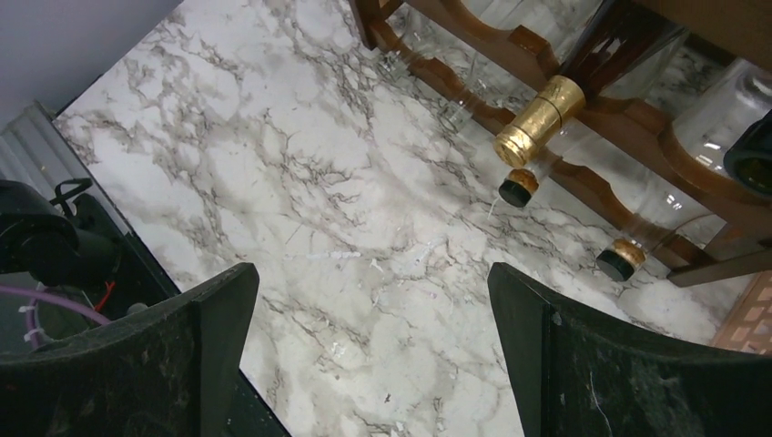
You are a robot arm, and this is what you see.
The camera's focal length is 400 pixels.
Which is closer to the gripper's jaws: the bottle near (716, 127), or the dark wooden rack near (628, 122)? Tell me briefly.
=> Nearer: the dark wooden rack
